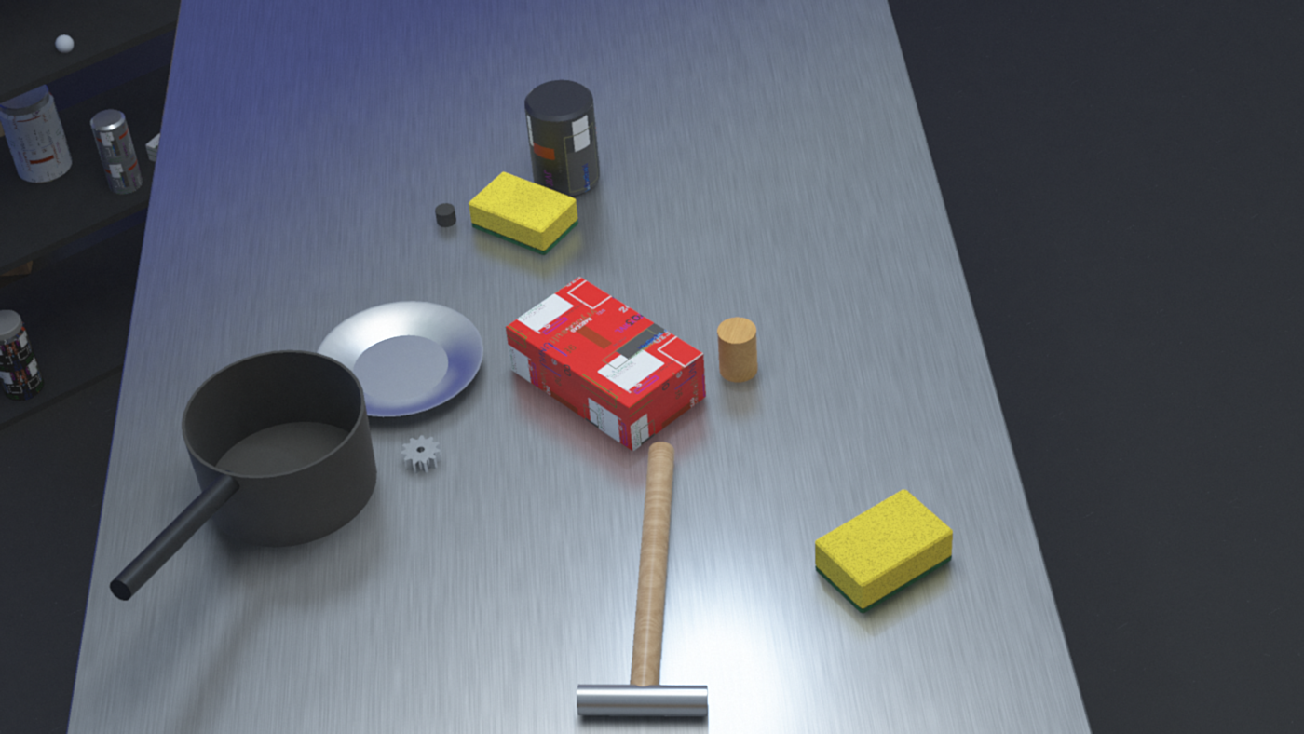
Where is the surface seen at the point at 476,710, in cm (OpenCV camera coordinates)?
(-15.0, 29.4, 184.5)

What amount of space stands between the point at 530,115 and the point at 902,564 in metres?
0.692

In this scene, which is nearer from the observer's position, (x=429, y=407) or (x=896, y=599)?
(x=896, y=599)

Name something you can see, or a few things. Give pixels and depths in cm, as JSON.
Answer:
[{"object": "pot", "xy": [269, 437], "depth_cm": 210.1}, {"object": "hammer", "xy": [648, 618], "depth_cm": 187.6}]

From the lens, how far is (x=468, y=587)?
76.71 inches

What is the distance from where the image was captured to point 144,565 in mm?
1830

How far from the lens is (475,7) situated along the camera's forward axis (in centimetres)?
263.9

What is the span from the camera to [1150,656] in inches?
118.36

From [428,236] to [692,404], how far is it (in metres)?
0.399

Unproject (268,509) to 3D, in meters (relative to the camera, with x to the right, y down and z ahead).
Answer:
(-0.349, 0.129, 1.962)

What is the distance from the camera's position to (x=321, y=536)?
6.568 feet

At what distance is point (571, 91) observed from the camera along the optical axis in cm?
231.1

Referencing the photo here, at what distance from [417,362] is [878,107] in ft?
2.080

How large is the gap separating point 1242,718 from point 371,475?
143.7 centimetres

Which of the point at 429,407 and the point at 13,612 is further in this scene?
the point at 13,612

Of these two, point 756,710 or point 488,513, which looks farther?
point 488,513

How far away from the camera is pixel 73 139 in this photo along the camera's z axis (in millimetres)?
3549

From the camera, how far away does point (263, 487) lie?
1.941 m
